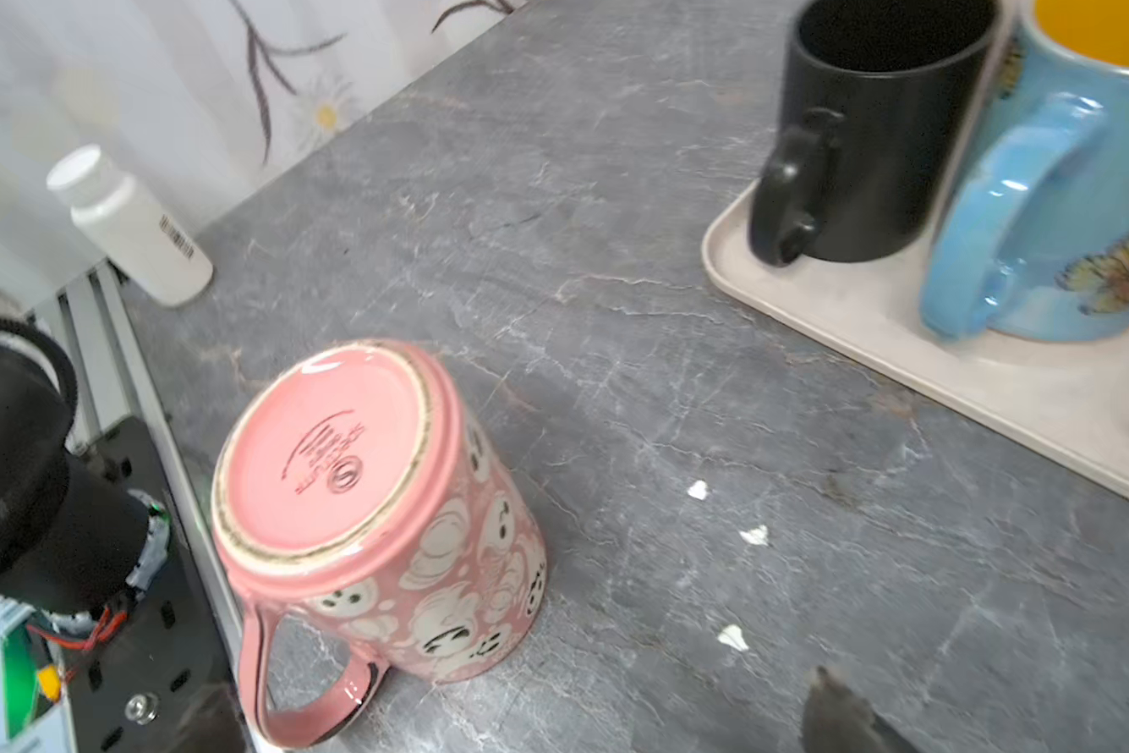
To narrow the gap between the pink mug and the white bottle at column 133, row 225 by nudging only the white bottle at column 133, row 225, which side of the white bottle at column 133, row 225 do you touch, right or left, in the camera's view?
left
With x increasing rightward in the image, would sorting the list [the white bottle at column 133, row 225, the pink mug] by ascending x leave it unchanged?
yes
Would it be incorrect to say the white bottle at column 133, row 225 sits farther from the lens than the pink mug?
no
